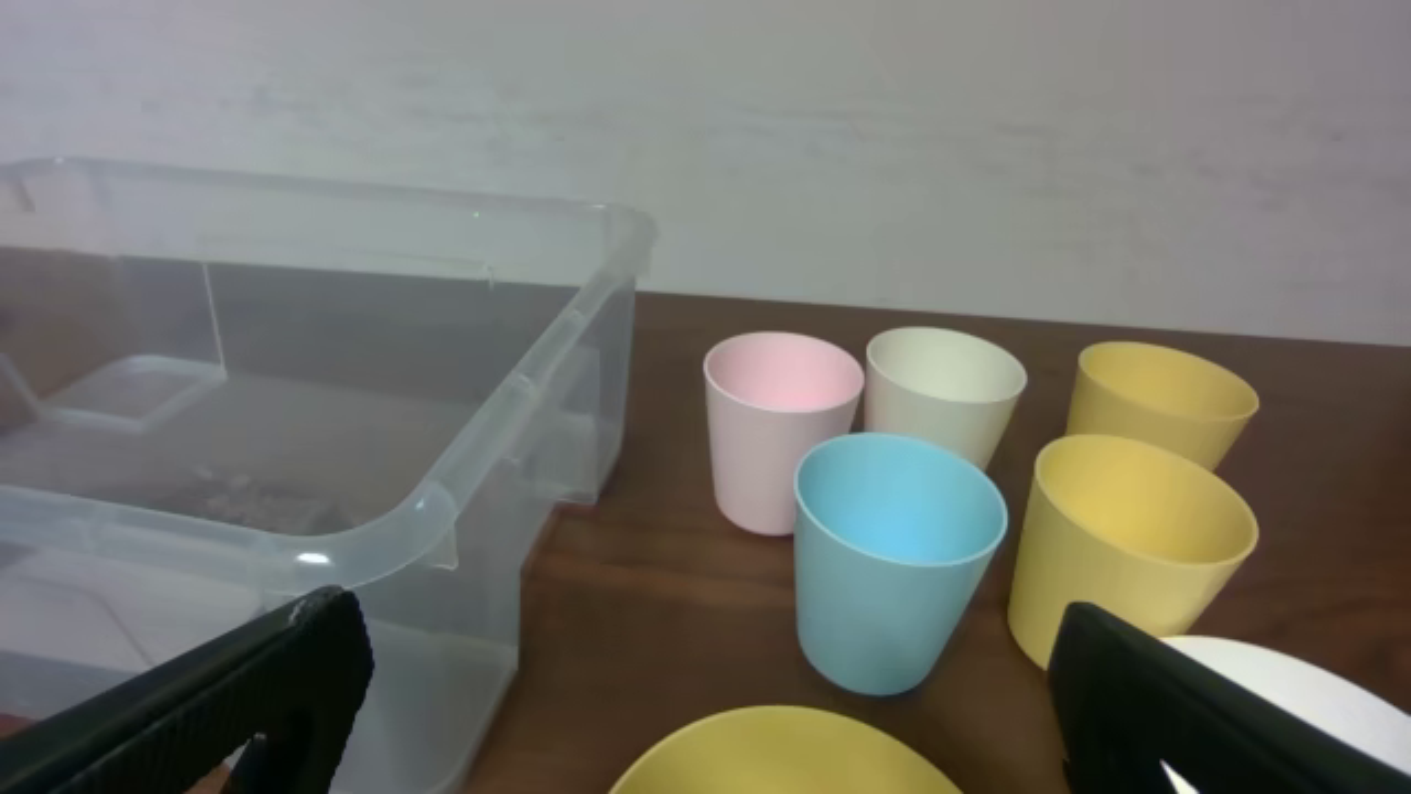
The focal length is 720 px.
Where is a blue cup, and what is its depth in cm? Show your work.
Position in the image: (905, 517)
Endpoints: (901, 437), (901, 691)
Span in pixels = 691 − 437 = 254 px
Actual span ≈ 10.1 cm
Depth = focal length × actual span / span in pixels = 720 × 10.1 / 254 = 28.6 cm
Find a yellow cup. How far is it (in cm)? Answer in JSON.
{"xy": [1178, 541], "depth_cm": 29.0}
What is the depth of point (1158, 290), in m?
0.58
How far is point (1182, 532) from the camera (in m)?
0.29
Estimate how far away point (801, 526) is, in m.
0.27
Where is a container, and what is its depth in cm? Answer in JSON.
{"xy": [316, 360], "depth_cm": 43.5}
